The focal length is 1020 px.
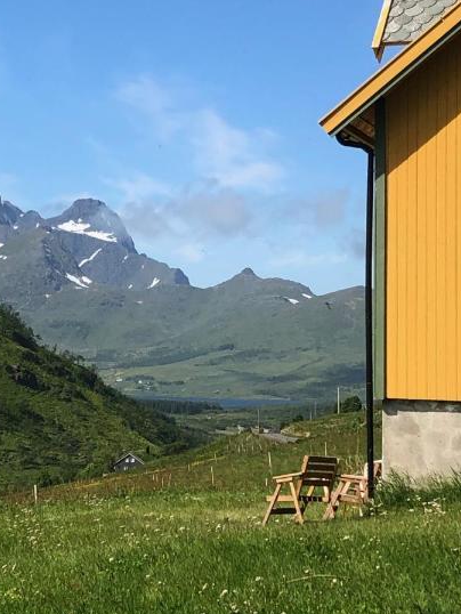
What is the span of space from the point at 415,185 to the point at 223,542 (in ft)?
29.2

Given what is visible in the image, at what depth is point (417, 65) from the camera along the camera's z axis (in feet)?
59.4

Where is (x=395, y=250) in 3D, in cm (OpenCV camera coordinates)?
(307, -105, 1891)

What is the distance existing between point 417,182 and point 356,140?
1.75 m

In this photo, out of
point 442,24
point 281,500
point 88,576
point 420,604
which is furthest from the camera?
point 281,500

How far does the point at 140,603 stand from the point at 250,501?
14.0 m

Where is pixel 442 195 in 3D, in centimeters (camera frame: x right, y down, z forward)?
(388, -204, 1861)

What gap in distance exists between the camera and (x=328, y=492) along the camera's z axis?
58.7 ft

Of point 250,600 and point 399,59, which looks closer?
point 250,600

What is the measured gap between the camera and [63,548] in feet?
47.6

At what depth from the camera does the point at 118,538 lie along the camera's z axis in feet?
50.1

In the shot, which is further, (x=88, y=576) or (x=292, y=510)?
(x=292, y=510)

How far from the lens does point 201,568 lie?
11.2 meters

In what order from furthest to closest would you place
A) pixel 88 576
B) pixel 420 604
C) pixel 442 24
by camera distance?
pixel 442 24, pixel 88 576, pixel 420 604

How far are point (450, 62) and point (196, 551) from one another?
35.3ft

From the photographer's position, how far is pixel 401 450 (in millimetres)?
18552

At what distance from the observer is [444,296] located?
18.5 meters

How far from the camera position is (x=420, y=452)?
727 inches

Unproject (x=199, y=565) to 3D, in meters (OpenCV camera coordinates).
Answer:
(-0.35, 2.87, 11.31)

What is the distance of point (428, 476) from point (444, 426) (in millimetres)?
951

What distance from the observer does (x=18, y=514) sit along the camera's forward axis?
22.7 m

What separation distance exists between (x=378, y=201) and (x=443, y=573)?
10.1m

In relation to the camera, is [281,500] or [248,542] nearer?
[248,542]
